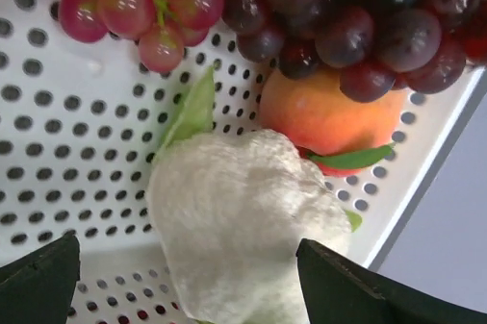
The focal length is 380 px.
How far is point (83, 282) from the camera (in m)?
0.181
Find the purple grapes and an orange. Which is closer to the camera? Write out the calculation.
Purple grapes: pixel (346, 29), depth ≈ 13.8 cm
Orange: pixel (317, 115), depth ≈ 17.9 cm
Comparison: 13.8 < 17.9
Closer to the camera: purple grapes
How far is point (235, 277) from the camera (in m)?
0.151
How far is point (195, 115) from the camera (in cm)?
16.8
